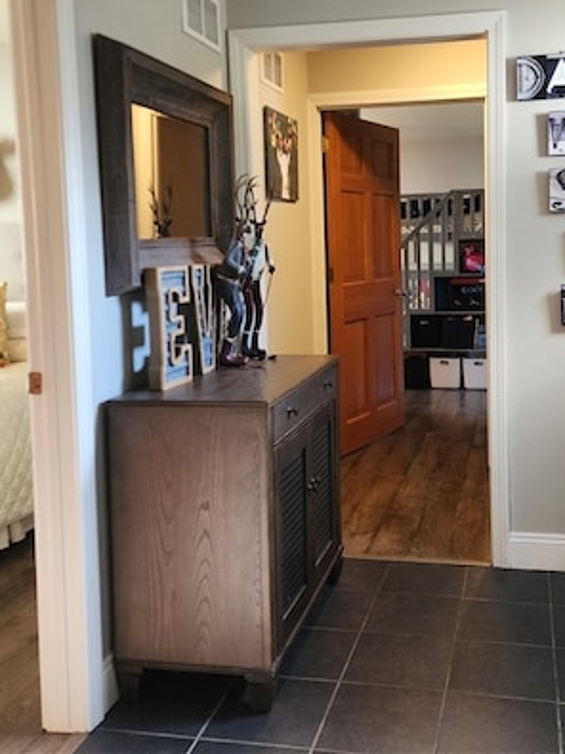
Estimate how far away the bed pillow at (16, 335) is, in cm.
347.5
